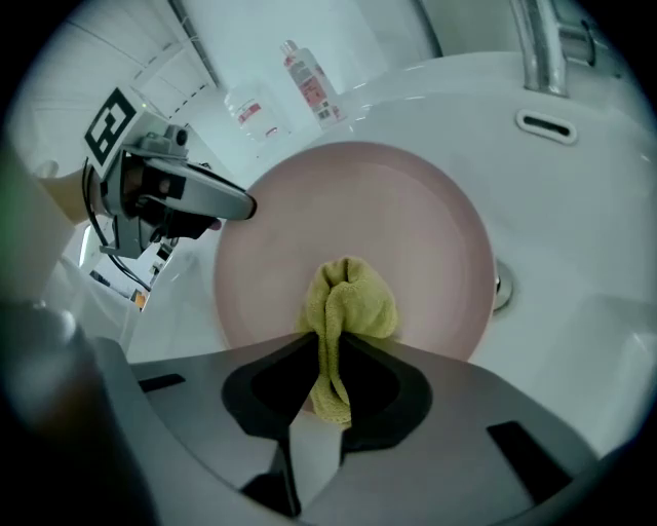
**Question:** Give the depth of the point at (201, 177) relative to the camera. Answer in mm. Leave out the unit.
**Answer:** 87

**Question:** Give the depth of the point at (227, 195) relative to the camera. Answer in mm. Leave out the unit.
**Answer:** 105

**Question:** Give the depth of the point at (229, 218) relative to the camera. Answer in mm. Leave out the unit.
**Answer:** 121

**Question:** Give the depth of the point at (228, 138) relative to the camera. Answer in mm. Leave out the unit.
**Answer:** 929

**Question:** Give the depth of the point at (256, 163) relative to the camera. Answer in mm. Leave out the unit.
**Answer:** 364

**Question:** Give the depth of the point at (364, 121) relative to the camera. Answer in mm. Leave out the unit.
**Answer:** 199

